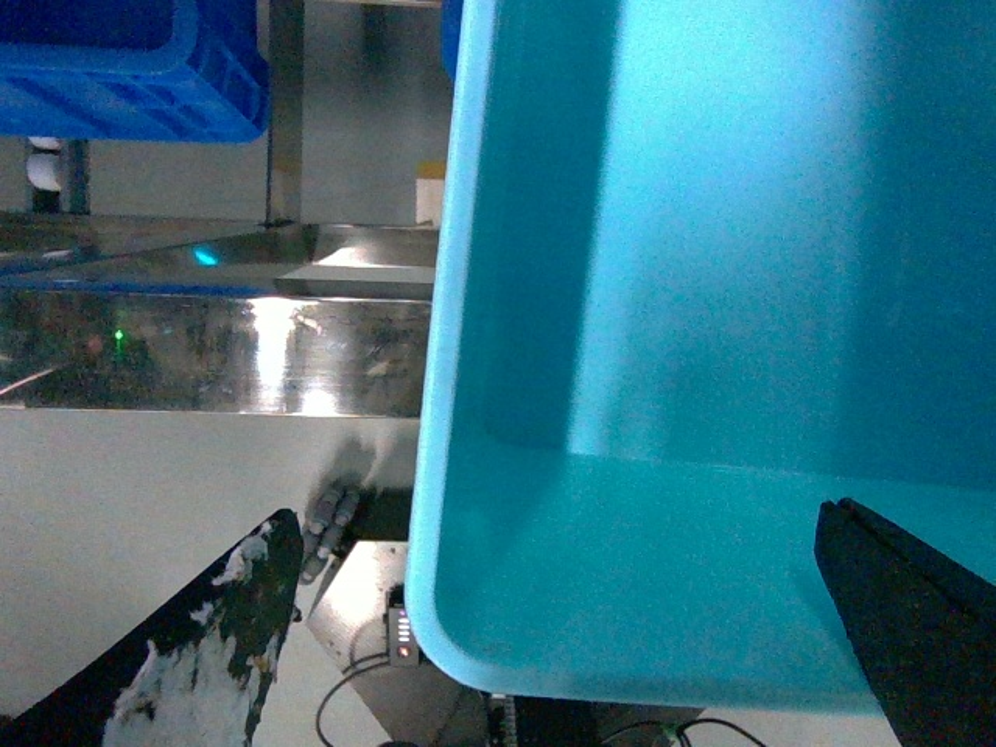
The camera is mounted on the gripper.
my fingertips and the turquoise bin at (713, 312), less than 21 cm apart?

yep

